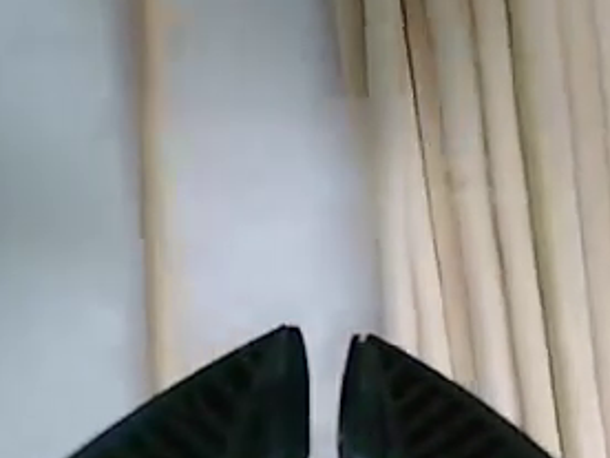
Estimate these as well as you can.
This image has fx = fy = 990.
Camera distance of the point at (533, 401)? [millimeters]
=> That's 172 mm.
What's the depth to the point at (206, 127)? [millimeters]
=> 165 mm or so.
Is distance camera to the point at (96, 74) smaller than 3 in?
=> Nope.
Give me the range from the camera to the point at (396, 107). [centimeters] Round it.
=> Its depth is about 16 cm.
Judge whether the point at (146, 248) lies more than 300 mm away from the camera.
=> Nope.
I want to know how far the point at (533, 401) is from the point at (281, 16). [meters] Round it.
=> Roughly 0.08 m.
